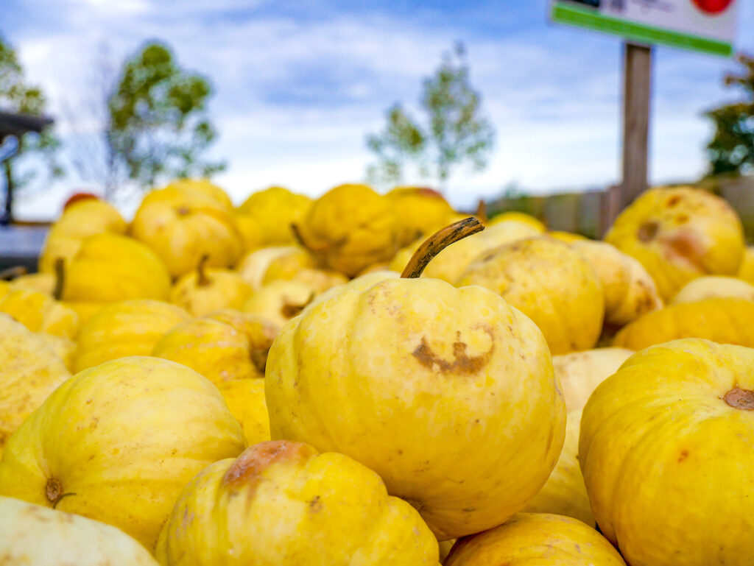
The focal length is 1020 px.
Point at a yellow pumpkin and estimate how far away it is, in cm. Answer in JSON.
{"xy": [424, 397], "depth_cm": 50.2}
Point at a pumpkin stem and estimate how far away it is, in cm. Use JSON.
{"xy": [439, 245], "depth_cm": 58.8}
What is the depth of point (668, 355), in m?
0.631
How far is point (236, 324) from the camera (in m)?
0.831
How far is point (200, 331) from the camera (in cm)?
81.0
